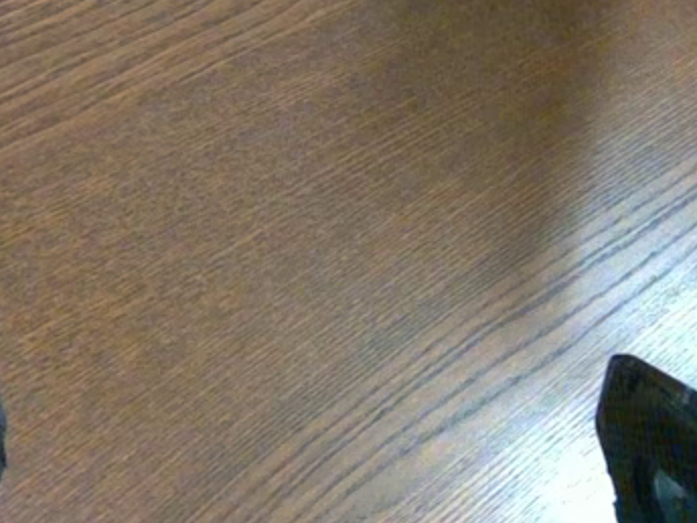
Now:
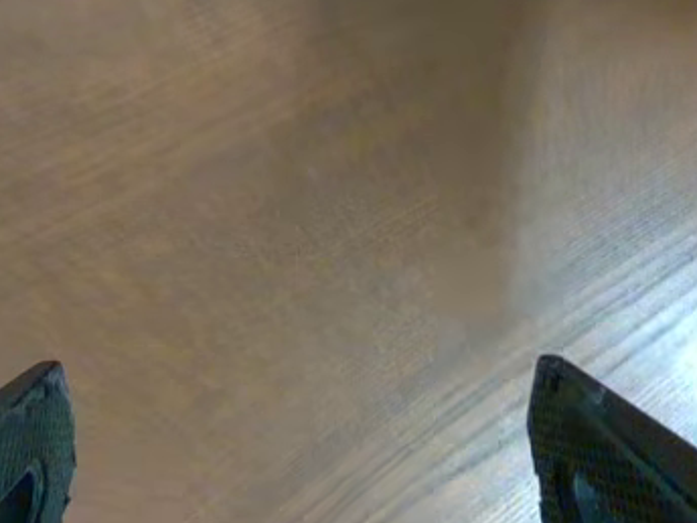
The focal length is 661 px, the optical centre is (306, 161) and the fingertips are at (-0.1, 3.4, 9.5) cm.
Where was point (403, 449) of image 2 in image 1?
[377, 407]
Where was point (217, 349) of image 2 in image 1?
[170, 298]
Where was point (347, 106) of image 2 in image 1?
[317, 28]
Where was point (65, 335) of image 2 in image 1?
out of view
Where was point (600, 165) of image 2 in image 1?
[593, 101]
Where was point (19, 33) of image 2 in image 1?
out of view
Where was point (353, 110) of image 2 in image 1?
[324, 33]
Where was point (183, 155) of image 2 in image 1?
[128, 80]
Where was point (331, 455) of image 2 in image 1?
[298, 413]
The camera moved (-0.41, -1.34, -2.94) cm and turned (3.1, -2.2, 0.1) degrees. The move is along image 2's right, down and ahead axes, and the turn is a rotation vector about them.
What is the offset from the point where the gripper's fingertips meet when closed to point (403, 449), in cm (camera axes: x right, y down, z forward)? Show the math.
Same point in image 1: (377, 407)
Lens distortion: small
With the camera's turn undone = (377, 407) rotated by (-3.1, 2.2, -0.1) degrees = (405, 450)
Shift in x = 405 - 403 = 2 px, too small to triangulate
Depth by eye ≈ 26.0 cm
Right of the camera = (x - centre x) * depth / focal length = (403 - 306) * 26.0 / 661 = 3.8 cm
Down from the camera = (y - centre y) * depth / focal length = (449 - 161) * 26.0 / 661 = 11.3 cm
Offset = (right, down, depth) - fingertips = (3.8, 11.3, 26.0) - (-0.1, 3.4, 9.5) = (3.9, 7.9, 16.5) cm
Would the fingertips close on that exact spot? no
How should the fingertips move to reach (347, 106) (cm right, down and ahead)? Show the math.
Same point in image 1: (317, 28)
Lens distortion: small
With the camera's turn undone = (317, 28) rotated by (-3.1, 2.2, -0.1) degrees = (342, 65)
Shift in y = 65 - 106 = -41 px
Pixels from centre = 65 - 161 = -96 px
Depth = (focal length * move down - pixels from centre * move ahead) / shift = (661 * (-1.34) - (-96) * (-2.94)) / (-41) = (-885.74 - 282.24) / (-41) = -1167.98 / (-41) = 28.5 cm
Right of the camera = (x - centre x) * depth / focal length = (347 - 306) * 28.5 / 661 = 1.8 cm
Down from the camera = (y - centre y) * depth / focal length = (106 - 161) * 28.5 / 661 = -2.4 cm
Offset = (right, down, depth) - fingertips = (1.8, -2.4, 28.5) - (-0.1, 3.4, 9.5) = (1.9, -5.8, 19.0) cm
Would the fingertips close on that exact spot? no
